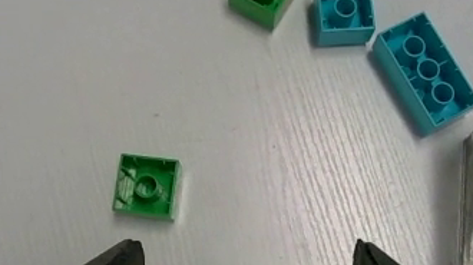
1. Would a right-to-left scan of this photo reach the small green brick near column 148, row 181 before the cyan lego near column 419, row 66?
No.
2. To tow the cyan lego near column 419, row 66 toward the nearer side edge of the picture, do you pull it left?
No.
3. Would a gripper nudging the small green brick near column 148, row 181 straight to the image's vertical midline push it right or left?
Right.
